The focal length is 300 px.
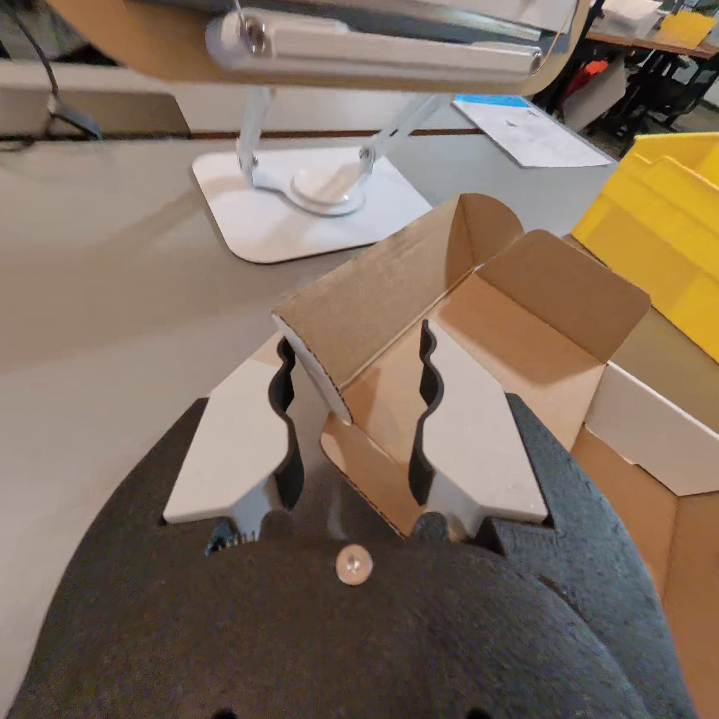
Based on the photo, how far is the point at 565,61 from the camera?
0.772 feet

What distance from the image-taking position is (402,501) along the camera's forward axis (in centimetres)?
13.4

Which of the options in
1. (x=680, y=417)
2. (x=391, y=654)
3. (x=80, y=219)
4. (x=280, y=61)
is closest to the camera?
(x=391, y=654)

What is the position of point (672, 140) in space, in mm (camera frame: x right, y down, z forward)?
(336, -235, 324)

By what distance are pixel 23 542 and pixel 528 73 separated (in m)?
0.387

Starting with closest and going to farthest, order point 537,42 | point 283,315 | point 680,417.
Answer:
point 283,315 < point 680,417 < point 537,42

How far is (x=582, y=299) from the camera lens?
180 mm

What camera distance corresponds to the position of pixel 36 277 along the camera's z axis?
0.205 metres

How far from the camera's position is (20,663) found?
117 mm

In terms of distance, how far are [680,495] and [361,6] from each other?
349mm

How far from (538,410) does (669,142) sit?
387 millimetres

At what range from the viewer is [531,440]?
78mm

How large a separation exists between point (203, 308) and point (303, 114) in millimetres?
354

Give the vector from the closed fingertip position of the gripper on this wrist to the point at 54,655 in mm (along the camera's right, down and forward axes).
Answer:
(-44, 57, -109)

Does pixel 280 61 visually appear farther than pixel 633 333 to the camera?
No

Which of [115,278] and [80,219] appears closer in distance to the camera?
[115,278]

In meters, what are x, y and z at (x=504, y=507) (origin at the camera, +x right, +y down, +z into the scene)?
(0.030, 0.031, 0.063)

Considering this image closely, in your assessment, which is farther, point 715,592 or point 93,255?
point 93,255

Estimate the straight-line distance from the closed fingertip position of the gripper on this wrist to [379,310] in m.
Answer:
0.015

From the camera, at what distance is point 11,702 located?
112 millimetres

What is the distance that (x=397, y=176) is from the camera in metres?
0.365

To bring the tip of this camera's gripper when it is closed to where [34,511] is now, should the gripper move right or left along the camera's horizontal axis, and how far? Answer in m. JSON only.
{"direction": "left", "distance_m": 0.152}

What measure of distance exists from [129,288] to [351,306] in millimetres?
177

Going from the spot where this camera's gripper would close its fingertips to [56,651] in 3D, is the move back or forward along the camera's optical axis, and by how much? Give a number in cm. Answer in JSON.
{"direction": "back", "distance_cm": 10.9}

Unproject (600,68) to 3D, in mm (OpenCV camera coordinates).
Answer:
(2008, -2422, 2510)

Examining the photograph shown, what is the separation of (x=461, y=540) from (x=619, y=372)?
0.186 metres

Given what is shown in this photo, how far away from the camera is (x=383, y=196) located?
33.7 centimetres
